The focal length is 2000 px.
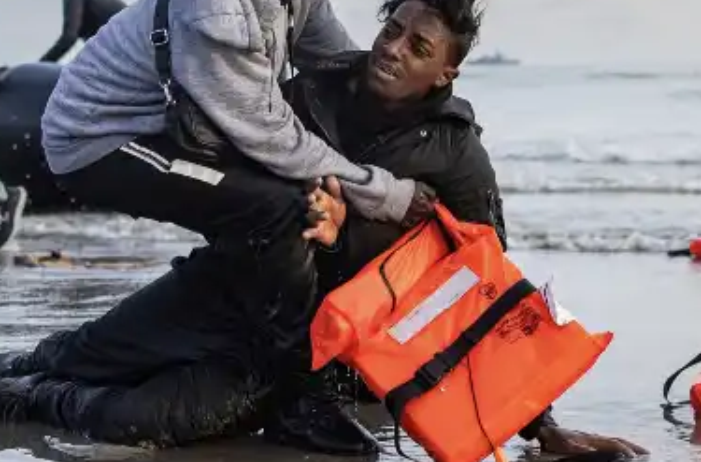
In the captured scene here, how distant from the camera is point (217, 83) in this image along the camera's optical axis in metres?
4.89

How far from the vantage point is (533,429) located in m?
5.03

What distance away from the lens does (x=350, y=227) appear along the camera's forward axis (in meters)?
5.20

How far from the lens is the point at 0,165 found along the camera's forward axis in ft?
43.9

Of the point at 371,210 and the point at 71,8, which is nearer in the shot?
the point at 371,210

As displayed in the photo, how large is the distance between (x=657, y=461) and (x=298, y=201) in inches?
43.5

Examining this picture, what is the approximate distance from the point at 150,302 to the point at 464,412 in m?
1.01

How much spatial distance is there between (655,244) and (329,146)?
608cm

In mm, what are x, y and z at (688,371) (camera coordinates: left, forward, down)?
(-1096, 6492, 454)

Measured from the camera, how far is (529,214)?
44.0ft

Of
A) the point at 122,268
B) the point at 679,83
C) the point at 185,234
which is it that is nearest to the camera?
the point at 122,268

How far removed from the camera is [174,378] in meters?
5.24

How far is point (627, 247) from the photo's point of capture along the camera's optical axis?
10.9 metres

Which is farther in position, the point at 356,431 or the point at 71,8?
the point at 71,8

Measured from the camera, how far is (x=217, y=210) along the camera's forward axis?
511 centimetres

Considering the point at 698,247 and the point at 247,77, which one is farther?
the point at 698,247

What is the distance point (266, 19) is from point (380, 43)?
1.16 feet

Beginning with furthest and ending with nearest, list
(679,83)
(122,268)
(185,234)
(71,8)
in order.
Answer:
(679,83), (71,8), (185,234), (122,268)

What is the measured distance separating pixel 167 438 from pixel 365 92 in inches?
41.1

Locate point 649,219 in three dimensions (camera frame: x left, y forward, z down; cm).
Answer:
(-192, 1287, -7)

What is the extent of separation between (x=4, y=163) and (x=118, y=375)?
8.16 meters

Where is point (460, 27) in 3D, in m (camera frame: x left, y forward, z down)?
(-0.28, 5.15, -0.53)

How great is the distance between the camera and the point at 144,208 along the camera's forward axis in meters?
5.17
